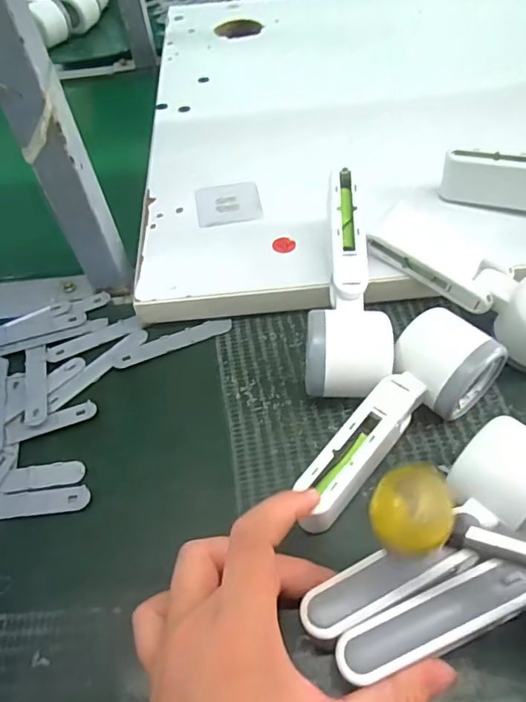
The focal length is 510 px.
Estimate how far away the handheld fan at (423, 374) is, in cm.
31.2
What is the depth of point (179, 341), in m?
0.396
